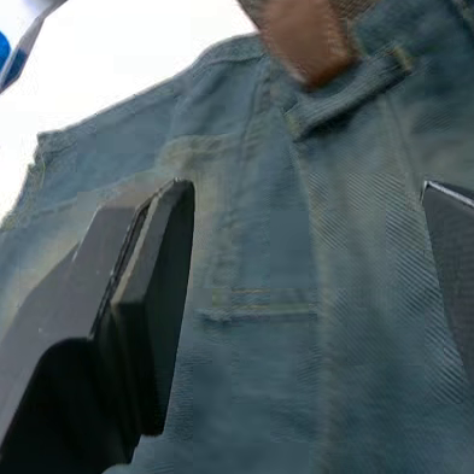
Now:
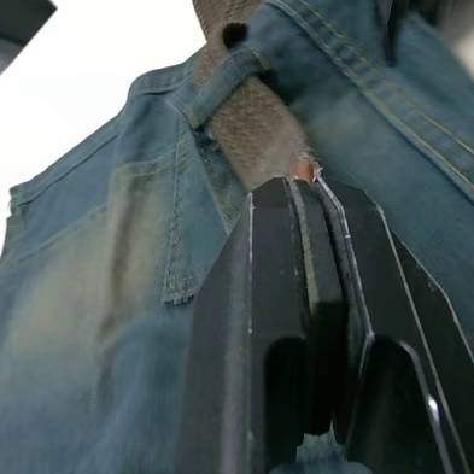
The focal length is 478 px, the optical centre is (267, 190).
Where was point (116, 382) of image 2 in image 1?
hidden
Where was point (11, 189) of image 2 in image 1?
[39, 135]
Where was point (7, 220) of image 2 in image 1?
[29, 167]
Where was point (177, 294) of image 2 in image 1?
[219, 310]
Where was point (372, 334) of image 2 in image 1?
on the gripper
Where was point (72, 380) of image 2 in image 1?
hidden
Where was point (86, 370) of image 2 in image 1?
hidden
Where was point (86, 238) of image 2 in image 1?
hidden
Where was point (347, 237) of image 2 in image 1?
on the gripper
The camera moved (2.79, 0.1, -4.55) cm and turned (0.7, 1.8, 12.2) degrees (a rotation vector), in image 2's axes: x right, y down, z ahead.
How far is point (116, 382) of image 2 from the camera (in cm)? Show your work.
Same point in image 1: hidden, so can't triangulate
Depth: about 21.4 cm
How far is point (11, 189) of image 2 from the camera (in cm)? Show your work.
Same point in image 1: (39, 135)
Lens distortion: small
With the camera's turn undone = (39, 135) rotated by (-0.7, -1.8, -12.2) degrees = (15, 192)
Parallax in x = 15 - 11 = 4 px, too small to triangulate
Depth: about 42.5 cm
